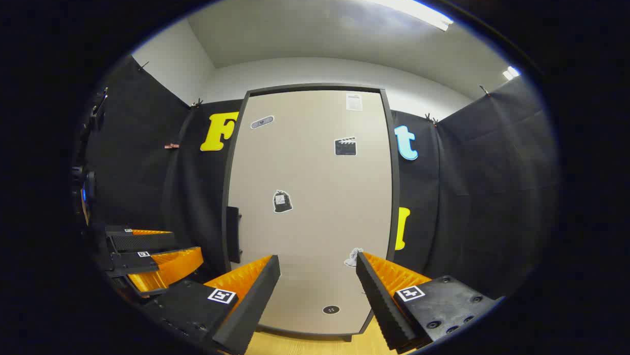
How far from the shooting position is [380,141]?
0.33 m

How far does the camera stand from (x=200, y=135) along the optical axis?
0.81m

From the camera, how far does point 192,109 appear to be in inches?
33.09

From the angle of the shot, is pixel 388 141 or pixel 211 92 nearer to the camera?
pixel 388 141

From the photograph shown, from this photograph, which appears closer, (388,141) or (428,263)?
(388,141)

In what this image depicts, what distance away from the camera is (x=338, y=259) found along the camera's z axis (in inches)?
11.27

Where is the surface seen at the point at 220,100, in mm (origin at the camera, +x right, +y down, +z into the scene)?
(-676, -632, 913)

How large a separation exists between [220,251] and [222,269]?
0.13 metres

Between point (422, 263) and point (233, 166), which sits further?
point (422, 263)

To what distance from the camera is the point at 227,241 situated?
306 millimetres

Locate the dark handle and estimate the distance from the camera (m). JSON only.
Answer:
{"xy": [233, 234], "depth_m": 0.305}

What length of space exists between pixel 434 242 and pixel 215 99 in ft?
6.02

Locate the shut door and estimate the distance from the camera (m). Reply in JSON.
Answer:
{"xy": [313, 198], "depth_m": 0.320}

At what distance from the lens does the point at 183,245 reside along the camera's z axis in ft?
2.10

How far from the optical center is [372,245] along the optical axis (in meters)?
0.28

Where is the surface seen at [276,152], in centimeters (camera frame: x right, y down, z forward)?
(-8.5, -6.3, 35.0)

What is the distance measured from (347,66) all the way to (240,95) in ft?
3.30

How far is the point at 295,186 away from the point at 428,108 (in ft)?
4.88

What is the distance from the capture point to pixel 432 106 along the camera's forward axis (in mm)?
1102
